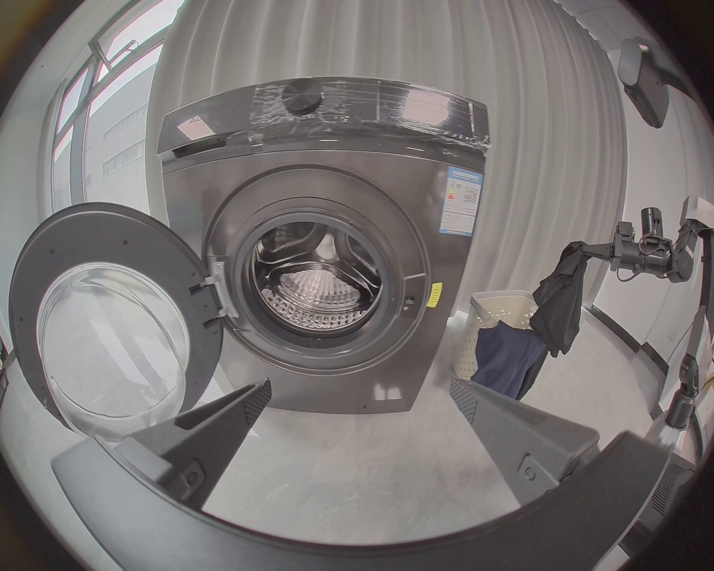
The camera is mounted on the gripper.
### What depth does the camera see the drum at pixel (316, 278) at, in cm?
66.5 cm

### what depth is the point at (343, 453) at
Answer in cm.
45.3 cm

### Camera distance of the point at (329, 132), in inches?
8.9 in

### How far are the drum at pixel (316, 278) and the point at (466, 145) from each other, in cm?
56.7 cm

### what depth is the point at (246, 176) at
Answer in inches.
10.0 in

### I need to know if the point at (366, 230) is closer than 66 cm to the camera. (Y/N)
Y

